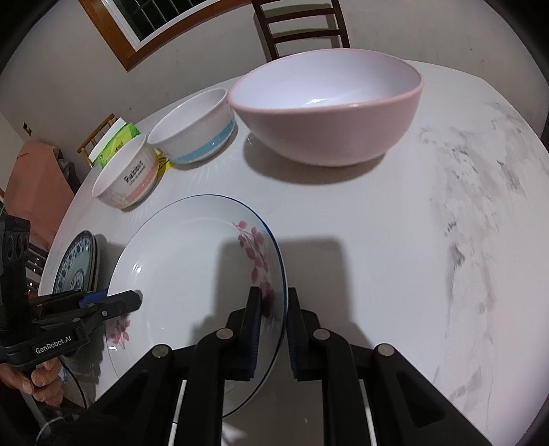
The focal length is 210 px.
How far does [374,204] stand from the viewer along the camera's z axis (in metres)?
0.14

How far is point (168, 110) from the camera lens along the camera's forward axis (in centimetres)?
46.3

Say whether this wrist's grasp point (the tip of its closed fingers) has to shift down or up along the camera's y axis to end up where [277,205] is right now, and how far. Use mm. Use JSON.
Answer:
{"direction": "up", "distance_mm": 62}

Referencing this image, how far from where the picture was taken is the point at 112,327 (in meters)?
0.14

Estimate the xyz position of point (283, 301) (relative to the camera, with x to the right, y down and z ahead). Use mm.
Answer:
(7, 34, 110)

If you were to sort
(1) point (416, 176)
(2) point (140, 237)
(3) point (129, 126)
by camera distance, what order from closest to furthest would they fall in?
(1) point (416, 176) < (2) point (140, 237) < (3) point (129, 126)

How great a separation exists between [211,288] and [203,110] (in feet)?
0.80

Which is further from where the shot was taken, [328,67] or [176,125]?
[176,125]

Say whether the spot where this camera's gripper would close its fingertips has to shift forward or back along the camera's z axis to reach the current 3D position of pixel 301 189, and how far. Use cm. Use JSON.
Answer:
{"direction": "forward", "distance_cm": 4.2}

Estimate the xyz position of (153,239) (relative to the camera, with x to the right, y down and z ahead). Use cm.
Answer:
(-10.8, 0.2, 17.3)

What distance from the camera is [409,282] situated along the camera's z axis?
110 mm

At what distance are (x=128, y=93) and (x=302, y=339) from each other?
5.181 ft

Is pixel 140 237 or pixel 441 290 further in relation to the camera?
pixel 140 237

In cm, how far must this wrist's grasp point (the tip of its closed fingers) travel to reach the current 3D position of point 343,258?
5.2

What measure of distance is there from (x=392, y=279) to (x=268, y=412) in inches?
4.49

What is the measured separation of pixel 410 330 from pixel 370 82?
213 mm

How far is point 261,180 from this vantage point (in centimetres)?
19.1

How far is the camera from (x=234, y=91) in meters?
0.14

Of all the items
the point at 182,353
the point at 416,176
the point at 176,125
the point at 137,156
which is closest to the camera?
the point at 182,353

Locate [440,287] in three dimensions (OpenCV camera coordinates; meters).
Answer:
(0.109, 0.032, 0.100)

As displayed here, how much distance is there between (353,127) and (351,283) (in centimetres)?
9.2

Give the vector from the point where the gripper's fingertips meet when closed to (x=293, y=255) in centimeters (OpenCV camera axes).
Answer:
(1.4, -2.4, 1.6)

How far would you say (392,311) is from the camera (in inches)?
4.19

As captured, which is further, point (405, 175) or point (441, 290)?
point (405, 175)

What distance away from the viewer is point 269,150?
0.21 metres

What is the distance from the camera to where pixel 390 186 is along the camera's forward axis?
0.15 meters

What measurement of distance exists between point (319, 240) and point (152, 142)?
0.708ft
